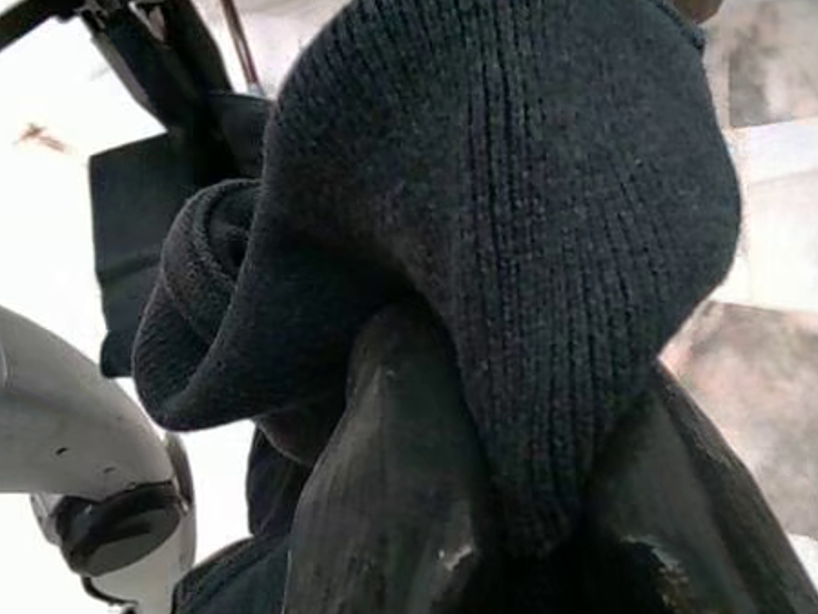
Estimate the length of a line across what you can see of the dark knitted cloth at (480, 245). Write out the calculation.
Physical span ≈ 4.2 cm
Edges: (271, 118), (656, 352)
Apparent span = sqrt((656 - 271)^2 + (352 - 118)^2) = 451 px
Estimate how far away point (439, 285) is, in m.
0.066
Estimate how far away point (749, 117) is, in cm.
108.0
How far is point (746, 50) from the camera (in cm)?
115.3
